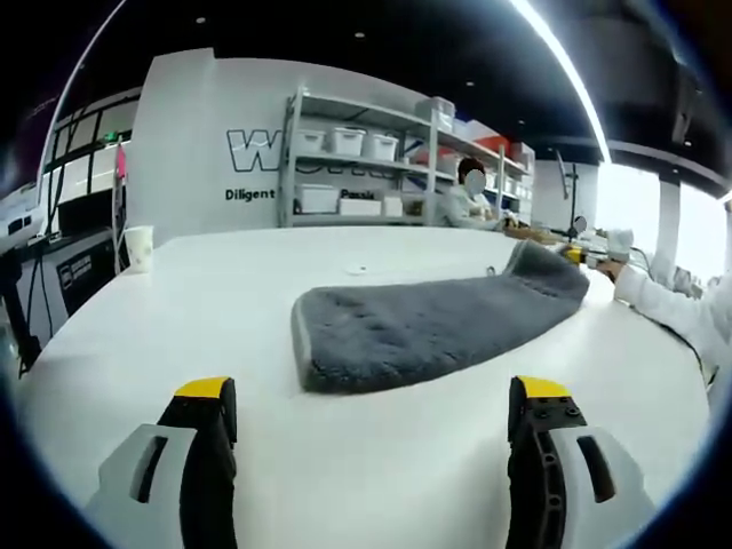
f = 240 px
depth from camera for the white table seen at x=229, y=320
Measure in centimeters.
20.9
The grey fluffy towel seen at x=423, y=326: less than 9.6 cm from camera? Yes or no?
no
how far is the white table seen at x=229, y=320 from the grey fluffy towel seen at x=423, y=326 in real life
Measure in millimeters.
189
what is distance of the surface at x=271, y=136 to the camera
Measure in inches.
82.4
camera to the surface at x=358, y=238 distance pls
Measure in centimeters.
73.9
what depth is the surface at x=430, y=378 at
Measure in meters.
0.154
